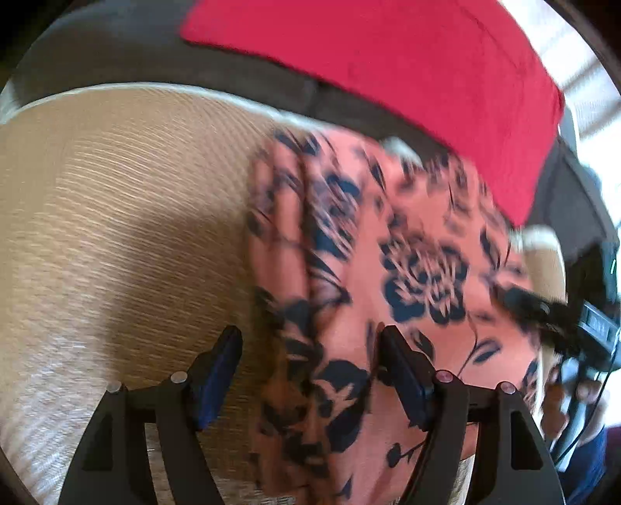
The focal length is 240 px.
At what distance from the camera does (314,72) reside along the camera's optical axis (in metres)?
0.26

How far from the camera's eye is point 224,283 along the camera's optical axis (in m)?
0.14

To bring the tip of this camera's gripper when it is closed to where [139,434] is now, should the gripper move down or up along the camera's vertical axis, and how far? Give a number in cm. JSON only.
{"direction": "down", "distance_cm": 2.5}

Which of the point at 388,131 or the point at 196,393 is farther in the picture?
the point at 388,131

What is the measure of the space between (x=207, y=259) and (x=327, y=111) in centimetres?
30.1

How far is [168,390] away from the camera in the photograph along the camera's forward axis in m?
0.06

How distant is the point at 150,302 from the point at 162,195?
8.0cm

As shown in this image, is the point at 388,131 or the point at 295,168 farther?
the point at 388,131

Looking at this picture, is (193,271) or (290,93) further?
(290,93)

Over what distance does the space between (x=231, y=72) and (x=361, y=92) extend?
19.4 centimetres

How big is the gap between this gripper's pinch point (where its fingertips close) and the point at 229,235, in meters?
0.08

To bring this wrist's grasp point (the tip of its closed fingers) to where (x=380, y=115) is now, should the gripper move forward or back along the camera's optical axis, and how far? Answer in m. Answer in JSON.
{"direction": "forward", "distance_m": 0.188}

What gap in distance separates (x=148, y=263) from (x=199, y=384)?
0.322 ft

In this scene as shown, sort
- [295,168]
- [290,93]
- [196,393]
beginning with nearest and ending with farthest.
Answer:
[196,393] < [295,168] < [290,93]

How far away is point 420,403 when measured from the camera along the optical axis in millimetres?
67

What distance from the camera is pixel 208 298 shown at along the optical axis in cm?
13.8

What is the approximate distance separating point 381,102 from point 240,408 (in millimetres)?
414

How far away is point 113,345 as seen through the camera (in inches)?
3.90

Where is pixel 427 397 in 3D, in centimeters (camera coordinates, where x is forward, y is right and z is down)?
(6.7, 4.0, 4.6)

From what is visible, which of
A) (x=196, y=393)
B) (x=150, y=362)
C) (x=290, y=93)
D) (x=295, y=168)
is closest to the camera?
(x=196, y=393)

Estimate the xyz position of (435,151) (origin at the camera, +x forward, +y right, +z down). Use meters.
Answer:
(0.360, 0.229, -0.210)

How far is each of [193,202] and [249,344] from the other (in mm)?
107

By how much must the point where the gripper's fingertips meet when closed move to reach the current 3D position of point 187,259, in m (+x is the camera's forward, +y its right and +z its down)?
(0.010, -0.079, -0.039)

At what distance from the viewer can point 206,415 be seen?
0.202ft

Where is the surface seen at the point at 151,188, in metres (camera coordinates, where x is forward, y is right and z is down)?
(0.144, -0.119, -0.057)

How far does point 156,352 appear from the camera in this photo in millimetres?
111

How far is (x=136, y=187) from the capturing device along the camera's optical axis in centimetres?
13.8
